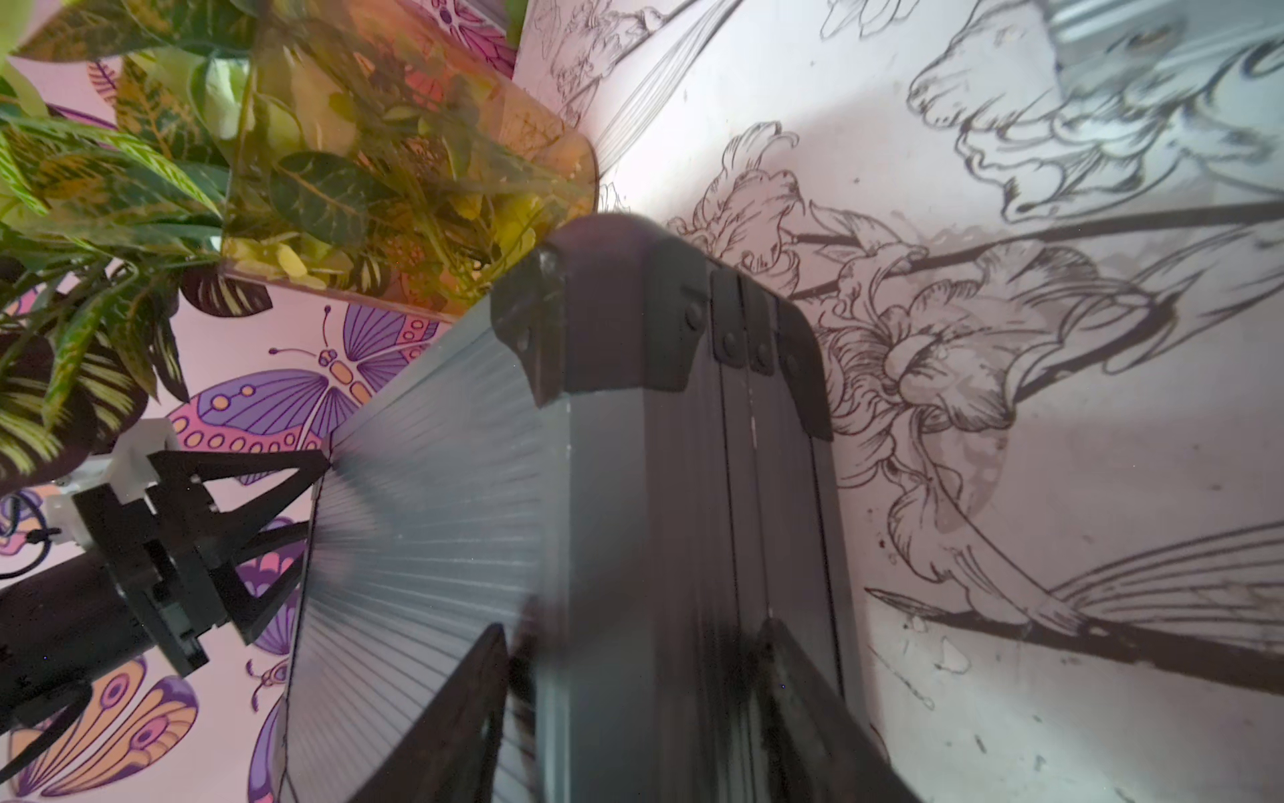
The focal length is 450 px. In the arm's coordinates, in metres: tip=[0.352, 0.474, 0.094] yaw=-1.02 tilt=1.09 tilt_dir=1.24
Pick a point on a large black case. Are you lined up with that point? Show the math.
Large black case: at (582, 545)
Where the gripper would land if lowered straight down: (633, 652)
Offset right in the picture ≈ 0.012 m (as if seen from straight overhead; perspective puts the point's pixel left of the landing spot)
Offset up in the picture ≈ 0.020 m
Picture right, in the arm's axes = (cos(yaw), sin(yaw)) = (cos(-1.02), sin(-1.02)) = (0.523, -0.852)
Picture up, in the arm's axes = (-sin(yaw), cos(yaw)) = (0.852, 0.523)
Move = offset right · picture right + offset up · picture up = 0.012 · (0.523, -0.852) + 0.020 · (0.852, 0.523) = (0.023, 0.000) m
New position = tip + move = (0.352, 0.474) + (0.023, 0.000) = (0.375, 0.474) m
Distance to move = √(0.023² + 0.000²) = 0.023 m
Lined up (within 0.02 m)? 0.023 ≥ 0.02, so no
